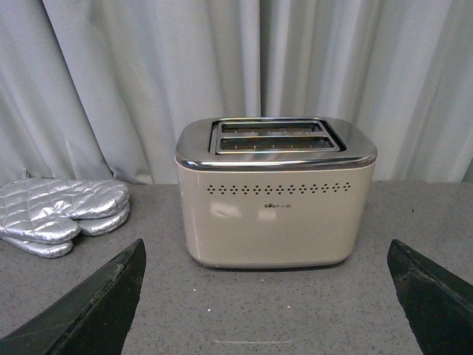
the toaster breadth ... 23 cm
